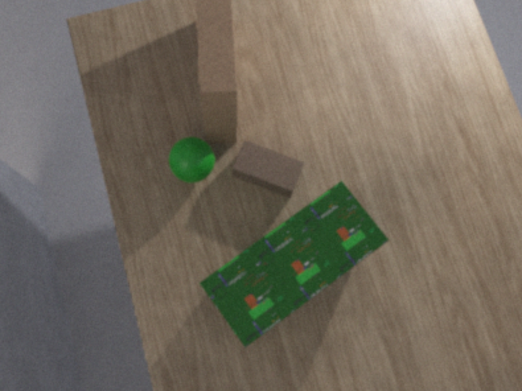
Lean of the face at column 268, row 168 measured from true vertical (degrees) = 90 degrees
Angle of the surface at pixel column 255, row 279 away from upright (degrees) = 90 degrees
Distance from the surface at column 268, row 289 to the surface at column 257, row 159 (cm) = 22cm
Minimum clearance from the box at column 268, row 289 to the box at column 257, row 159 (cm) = 4cm
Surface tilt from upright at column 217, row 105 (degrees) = 0 degrees
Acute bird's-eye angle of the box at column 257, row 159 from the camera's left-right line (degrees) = 21 degrees
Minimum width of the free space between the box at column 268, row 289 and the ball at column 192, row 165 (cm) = 13cm
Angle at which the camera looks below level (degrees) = 74 degrees
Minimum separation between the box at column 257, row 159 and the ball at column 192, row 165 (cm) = 3cm
